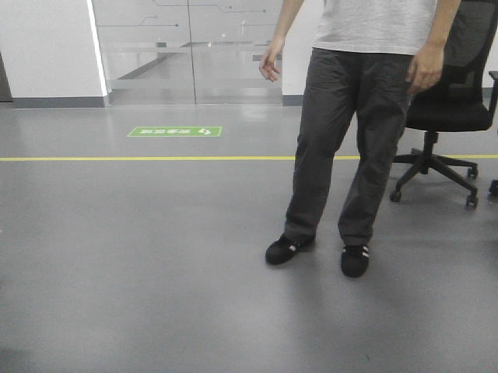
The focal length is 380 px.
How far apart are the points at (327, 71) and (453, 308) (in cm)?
92.4
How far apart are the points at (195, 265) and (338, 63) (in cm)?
95.5
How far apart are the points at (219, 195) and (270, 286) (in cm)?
78.5
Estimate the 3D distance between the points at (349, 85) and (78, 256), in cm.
128.8
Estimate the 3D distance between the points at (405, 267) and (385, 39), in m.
0.856
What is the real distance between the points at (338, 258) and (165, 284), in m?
0.712
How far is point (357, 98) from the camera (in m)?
1.369
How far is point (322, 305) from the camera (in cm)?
135.4
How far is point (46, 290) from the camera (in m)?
1.450
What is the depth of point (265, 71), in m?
1.351
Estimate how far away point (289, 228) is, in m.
1.581
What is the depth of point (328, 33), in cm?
129.0
